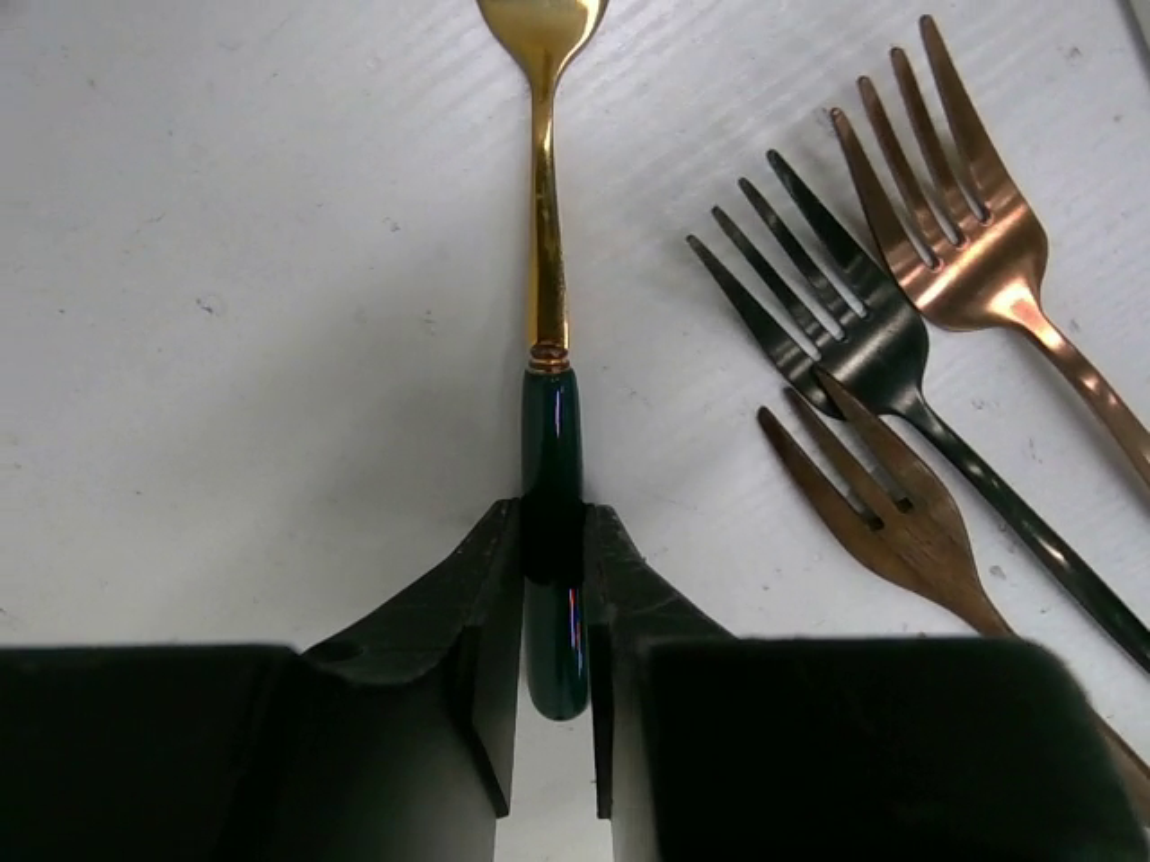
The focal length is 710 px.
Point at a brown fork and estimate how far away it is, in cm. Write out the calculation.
Location: (976, 270)
Endpoints: (923, 311), (1047, 246)
Size in the image = √((1047 - 923)² + (311 - 246)²) = 140 px
Real size ≈ 2.6 cm
Distance = focal length × real size / size in the image = 710 × 2.6 / 140 = 13.2 cm
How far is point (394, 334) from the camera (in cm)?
13.6
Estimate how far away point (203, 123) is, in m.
0.121
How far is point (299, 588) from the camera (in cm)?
15.5
